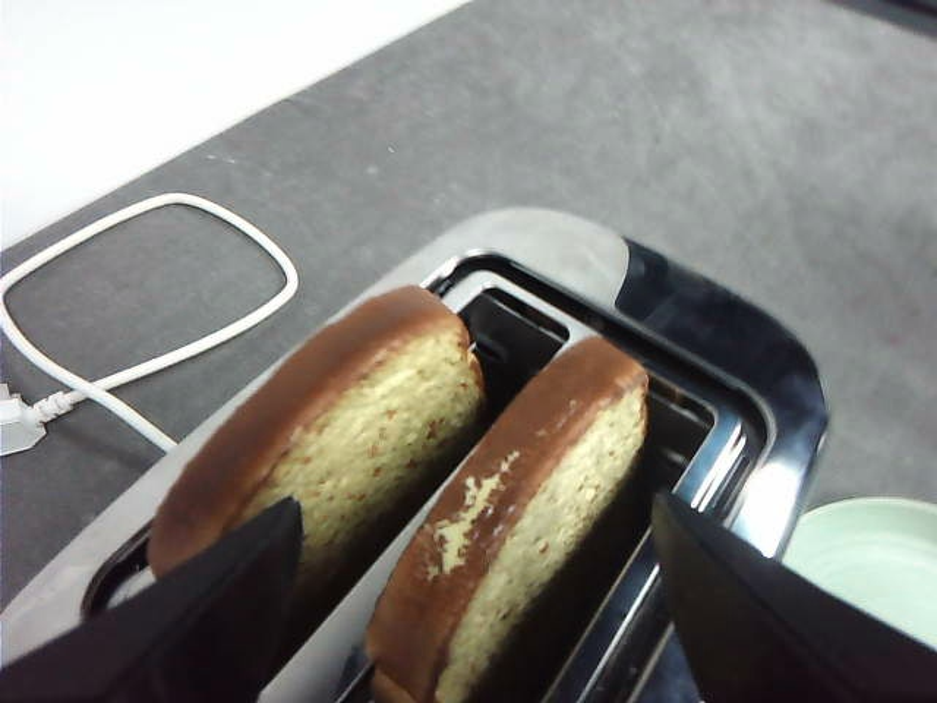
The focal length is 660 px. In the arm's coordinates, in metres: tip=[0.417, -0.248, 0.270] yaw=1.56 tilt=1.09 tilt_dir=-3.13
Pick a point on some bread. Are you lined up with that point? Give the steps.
Bread: pixel (529, 494)
Going straight down, the gripper lands at: (487, 553)
Error right in the image ≈ 0.009 m
Error up in the image ≈ 0.012 m
Image right, in the arm's axes = (cos(yaw), sin(yaw)) = (cos(1.56), sin(1.56)) = (0.011, 1.000)
Image up, in the arm's axes = (-sin(yaw), cos(yaw)) = (-1.000, 0.011)
Move = error right × image right + error up × image up = 0.009 × (0.011, 1.000) + 0.012 × (-1.000, 0.011) = (-0.012, 0.009) m
Target = tip + move = (0.417, -0.248) + (-0.012, 0.009) = (0.405, -0.239) m
Length of the move = √((-0.012)² + 0.009²) = 0.015 m
Lined up (within 0.02 m)? 0.015 < 0.02, so yes
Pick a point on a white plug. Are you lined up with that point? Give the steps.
White plug: pixel (21, 425)
Going straight down, the gripper lands at: (487, 553)
Error right in the image ≈ -0.271 m
Error up in the image ≈ 0.164 m
Image right, in the arm's axes = (cos(yaw), sin(yaw)) = (cos(1.56), sin(1.56)) = (0.011, 1.000)
Image up, in the arm's axes = (-sin(yaw), cos(yaw)) = (-1.000, 0.011)
Move = error right × image right + error up × image up = -0.271 × (0.011, 1.000) + 0.164 × (-1.000, 0.011) = (-0.167, -0.269) m
Target = tip + move = (0.417, -0.248) + (-0.167, -0.269) = (0.250, -0.517) m
Length of the move = √((-0.167)² + (-0.269)²) = 0.317 m
Lined up (within 0.02 m)? 0.317 ≥ 0.02, so no
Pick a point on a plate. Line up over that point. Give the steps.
Plate: pixel (867, 549)
Going straight down, the gripper lands at: (487, 553)
Error right in the image ≈ 0.204 m
Error up in the image ≈ 0.105 m
Image right, in the arm's axes = (cos(yaw), sin(yaw)) = (cos(1.56), sin(1.56)) = (0.011, 1.000)
Image up, in the arm's axes = (-sin(yaw), cos(yaw)) = (-1.000, 0.011)
Move = error right × image right + error up × image up = 0.204 × (0.011, 1.000) + 0.105 × (-1.000, 0.011) = (-0.103, 0.205) m
Target = tip + move = (0.417, -0.248) + (-0.103, 0.205) = (0.314, -0.043) m
Length of the move = √((-0.103)² + 0.205²) = 0.229 m
Lined up already (within 0.02 m)? 0.229 ≥ 0.02, so no
